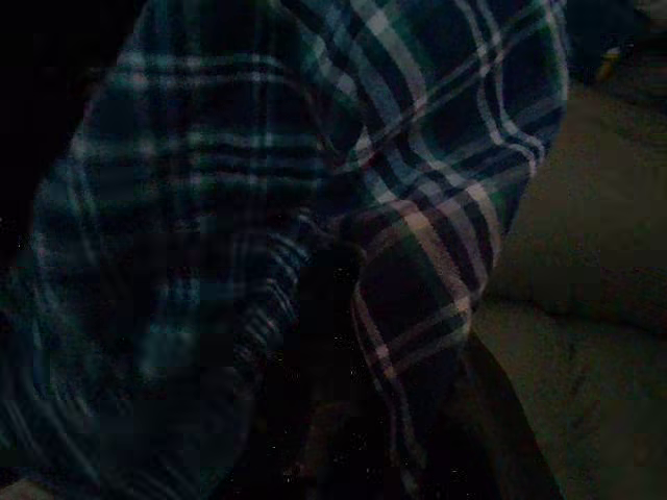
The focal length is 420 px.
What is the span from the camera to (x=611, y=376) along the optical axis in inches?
17.06

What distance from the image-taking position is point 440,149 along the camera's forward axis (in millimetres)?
79

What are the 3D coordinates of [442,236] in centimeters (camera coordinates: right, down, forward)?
(1.8, -0.1, 6.7)

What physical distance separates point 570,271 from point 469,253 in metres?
0.403

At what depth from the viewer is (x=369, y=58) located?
0.077m

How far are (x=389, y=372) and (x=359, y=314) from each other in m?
0.011

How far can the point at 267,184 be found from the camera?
7.9cm

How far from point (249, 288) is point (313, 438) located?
28 mm

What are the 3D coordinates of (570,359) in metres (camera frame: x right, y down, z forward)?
(0.238, 0.115, 0.414)

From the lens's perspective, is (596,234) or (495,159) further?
(596,234)

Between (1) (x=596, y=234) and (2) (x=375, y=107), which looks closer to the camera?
(2) (x=375, y=107)

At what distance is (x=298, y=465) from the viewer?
60mm

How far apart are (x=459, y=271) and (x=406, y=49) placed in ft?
0.137

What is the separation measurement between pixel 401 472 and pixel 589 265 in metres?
0.426

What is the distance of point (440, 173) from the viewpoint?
0.255 ft

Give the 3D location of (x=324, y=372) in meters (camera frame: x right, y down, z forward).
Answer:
(-0.001, 0.021, 0.067)

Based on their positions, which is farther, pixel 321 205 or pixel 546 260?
pixel 546 260

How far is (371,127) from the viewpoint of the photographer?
0.080 metres

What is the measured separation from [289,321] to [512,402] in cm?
4.2

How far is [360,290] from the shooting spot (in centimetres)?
7.1

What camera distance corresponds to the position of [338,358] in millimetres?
69
